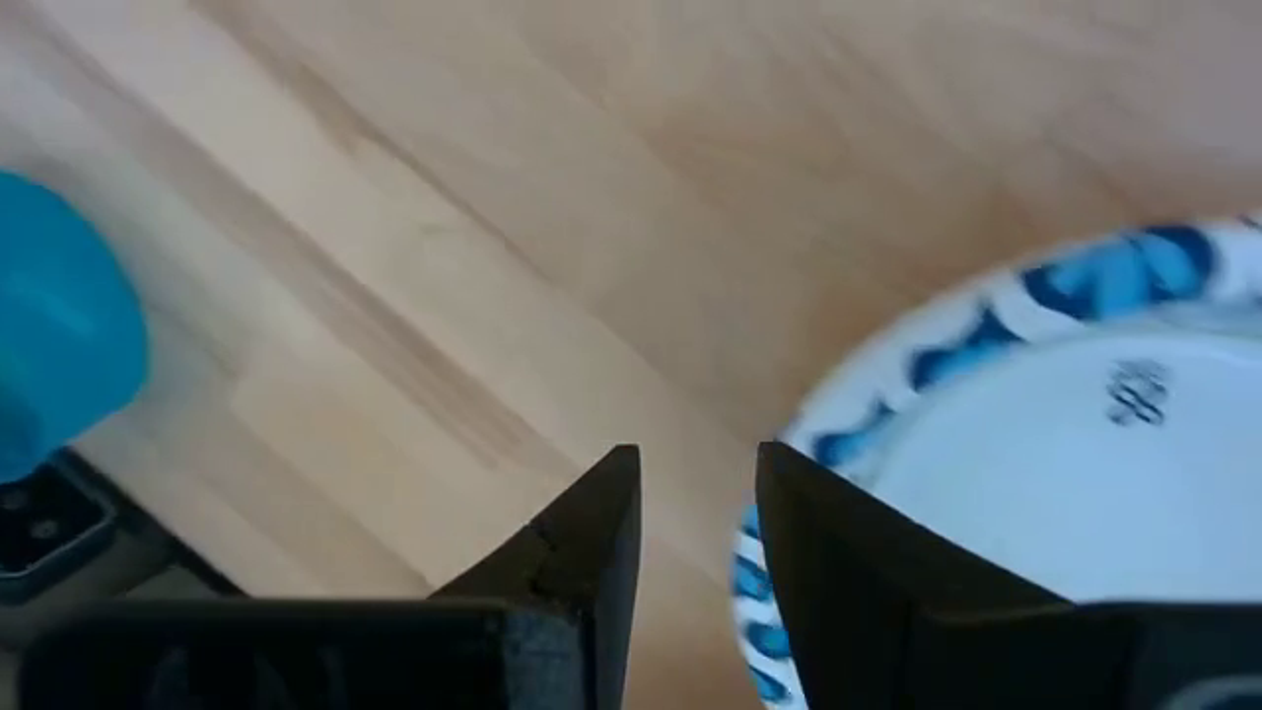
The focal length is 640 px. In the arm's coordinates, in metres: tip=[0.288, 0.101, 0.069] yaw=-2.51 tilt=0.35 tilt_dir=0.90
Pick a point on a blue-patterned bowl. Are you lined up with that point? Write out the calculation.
Blue-patterned bowl: at (1154, 267)
Going straight down, the gripper lands at: (761, 321)
Offset right in the image ~ 0.068 m
Offset up in the image ~ 0.033 m
Image right, in the arm's axes = (cos(yaw), sin(yaw)) = (cos(-2.51), sin(-2.51)) = (-0.807, -0.590)
Image up, in the arm's axes = (-sin(yaw), cos(yaw)) = (0.590, -0.807)
Move = offset right * image right + offset up * image up = 0.068 * (-0.807, -0.590) + 0.033 * (0.590, -0.807) = (-0.035, -0.067) m
New position = tip + move = (0.288, 0.101) + (-0.035, -0.067) = (0.253, 0.034) m
Distance to move = sqrt((-0.035)**2 + (-0.067)**2) = 0.076 m
Lined up (within 0.02 m)? 0.076 >= 0.02, so no
